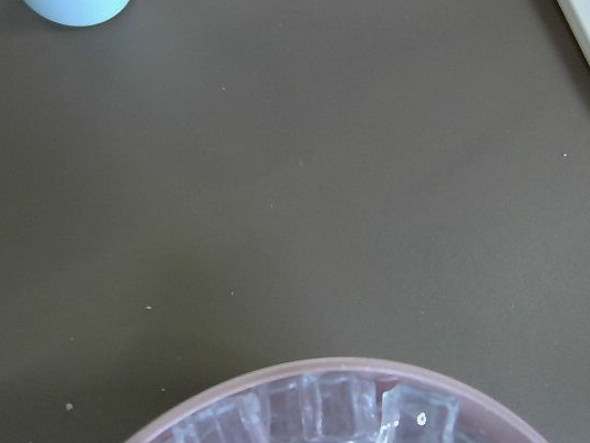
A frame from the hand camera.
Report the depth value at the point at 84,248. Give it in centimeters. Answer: 23.7 cm
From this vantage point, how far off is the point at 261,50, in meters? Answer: 0.274 m
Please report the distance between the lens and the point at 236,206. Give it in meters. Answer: 0.257 m
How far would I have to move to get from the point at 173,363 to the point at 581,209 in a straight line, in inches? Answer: 9.6 in
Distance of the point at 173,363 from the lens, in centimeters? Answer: 23.8 cm
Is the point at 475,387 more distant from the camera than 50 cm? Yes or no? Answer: No
